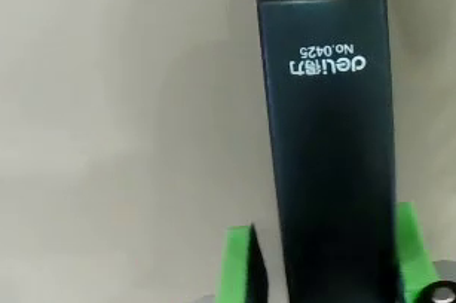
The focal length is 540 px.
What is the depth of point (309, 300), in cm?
13.7
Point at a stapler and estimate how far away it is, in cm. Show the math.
Location: (327, 158)
Edges: (275, 183), (393, 171)
Size in the image = √((393 − 275)² + (183 − 171)²) = 119 px
True size ≈ 2.9 cm
Depth = focal length × true size / size in the image = 540 × 2.9 / 119 = 13.2 cm
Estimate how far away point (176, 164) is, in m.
0.171
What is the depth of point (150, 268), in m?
0.187
